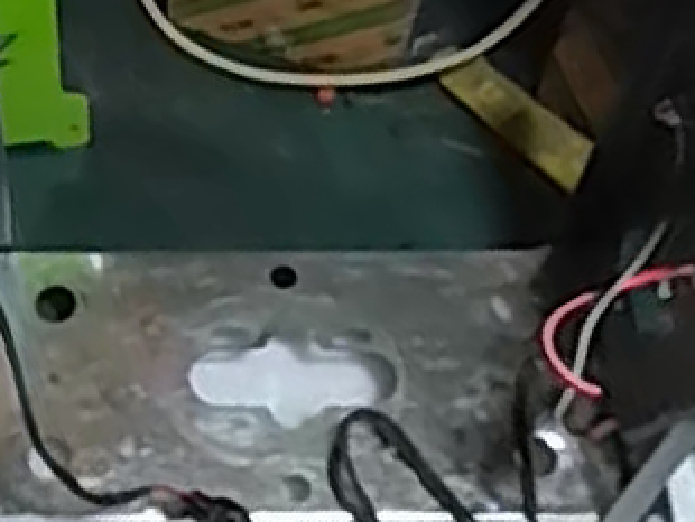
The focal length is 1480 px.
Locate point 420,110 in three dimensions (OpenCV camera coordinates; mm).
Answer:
(41, -84, 836)

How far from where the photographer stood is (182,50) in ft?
2.777

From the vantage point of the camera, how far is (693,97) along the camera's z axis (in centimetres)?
56.9

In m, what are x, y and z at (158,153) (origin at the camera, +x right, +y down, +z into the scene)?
(-0.104, -0.059, 0.811)

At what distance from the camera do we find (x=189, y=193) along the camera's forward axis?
0.813 meters

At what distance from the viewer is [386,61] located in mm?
818

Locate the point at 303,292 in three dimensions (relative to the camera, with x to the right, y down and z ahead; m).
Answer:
(-0.021, 0.015, 0.719)

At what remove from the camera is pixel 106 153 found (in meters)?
0.802

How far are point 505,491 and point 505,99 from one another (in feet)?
0.746

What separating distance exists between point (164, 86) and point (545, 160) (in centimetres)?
21.5

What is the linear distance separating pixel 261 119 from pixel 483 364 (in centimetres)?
19.5

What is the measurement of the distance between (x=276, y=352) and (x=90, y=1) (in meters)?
0.252

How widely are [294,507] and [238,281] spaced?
11.1 centimetres

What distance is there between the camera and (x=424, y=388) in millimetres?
707

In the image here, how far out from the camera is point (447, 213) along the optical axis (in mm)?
828

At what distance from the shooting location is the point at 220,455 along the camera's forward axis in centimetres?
68.0

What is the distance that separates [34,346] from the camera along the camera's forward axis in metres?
0.692
